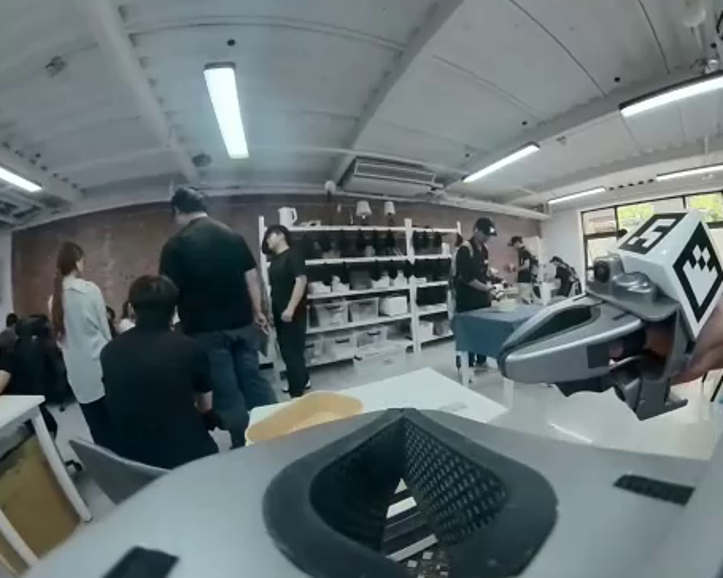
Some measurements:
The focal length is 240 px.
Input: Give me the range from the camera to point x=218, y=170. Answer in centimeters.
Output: 312.3
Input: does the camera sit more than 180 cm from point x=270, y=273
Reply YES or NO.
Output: YES
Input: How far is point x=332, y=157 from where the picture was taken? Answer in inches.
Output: 124.6
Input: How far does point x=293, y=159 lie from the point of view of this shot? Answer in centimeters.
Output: 313.4
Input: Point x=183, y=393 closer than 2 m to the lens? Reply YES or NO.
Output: YES
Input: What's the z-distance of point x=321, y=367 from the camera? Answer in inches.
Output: 128.2
